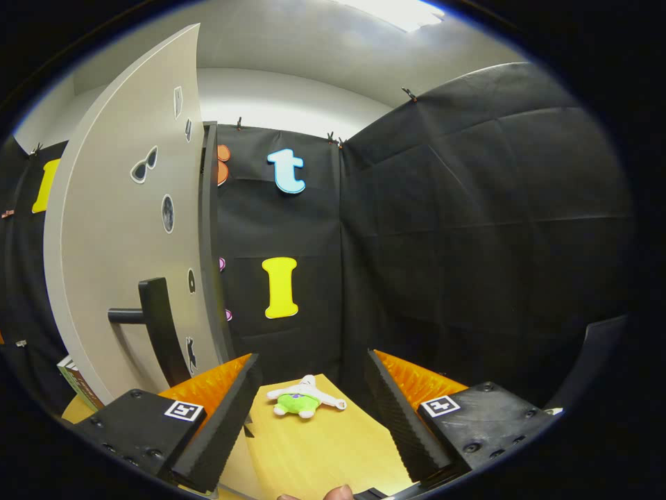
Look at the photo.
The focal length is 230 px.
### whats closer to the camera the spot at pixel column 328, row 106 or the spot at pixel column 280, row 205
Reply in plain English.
Between the spot at pixel column 328, row 106 and the spot at pixel column 280, row 205, the one closer to the camera is the spot at pixel column 280, row 205.

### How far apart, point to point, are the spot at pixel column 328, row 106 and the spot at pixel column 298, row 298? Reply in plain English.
The distance from the spot at pixel column 328, row 106 to the spot at pixel column 298, row 298 is 155.1 cm.

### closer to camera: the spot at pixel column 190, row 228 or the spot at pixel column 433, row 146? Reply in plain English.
Measured from the camera, the closer of the spot at pixel column 190, row 228 and the spot at pixel column 433, row 146 is the spot at pixel column 190, row 228.

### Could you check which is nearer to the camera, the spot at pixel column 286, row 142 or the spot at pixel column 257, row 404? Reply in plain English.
For the spot at pixel column 286, row 142 versus the spot at pixel column 257, row 404, closer to the camera is the spot at pixel column 257, row 404.

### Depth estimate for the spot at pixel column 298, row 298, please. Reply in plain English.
The image puts the spot at pixel column 298, row 298 at a depth of 107.4 cm.

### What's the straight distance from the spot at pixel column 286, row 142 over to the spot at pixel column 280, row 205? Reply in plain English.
The actual distance between the spot at pixel column 286, row 142 and the spot at pixel column 280, row 205 is close to 43.3 cm.

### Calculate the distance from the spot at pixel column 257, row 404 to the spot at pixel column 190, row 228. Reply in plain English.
In the real scene, the spot at pixel column 257, row 404 and the spot at pixel column 190, row 228 are separated by 71.9 cm, point to point.

